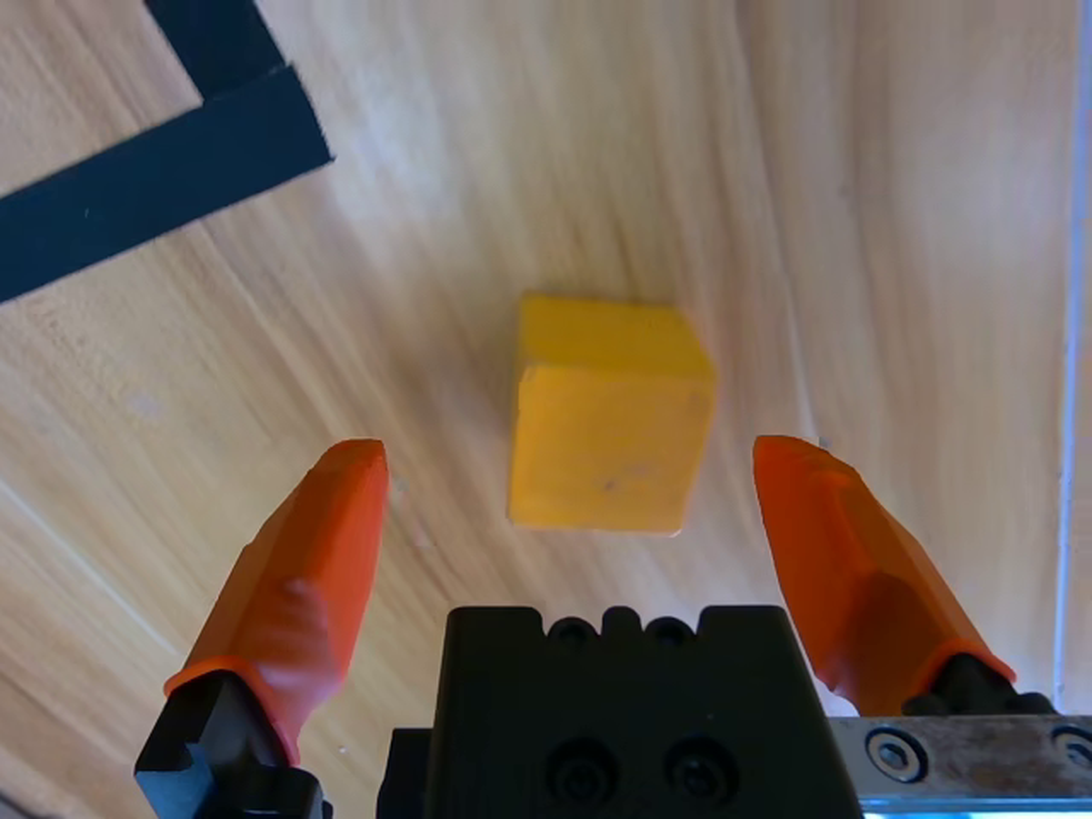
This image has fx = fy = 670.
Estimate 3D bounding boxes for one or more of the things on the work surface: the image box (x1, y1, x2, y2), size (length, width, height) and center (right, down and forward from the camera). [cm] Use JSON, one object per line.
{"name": "yellow cube", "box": [508, 295, 715, 534], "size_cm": [4.0, 3.9, 3.9], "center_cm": [1.2, -0.1, 15.5]}

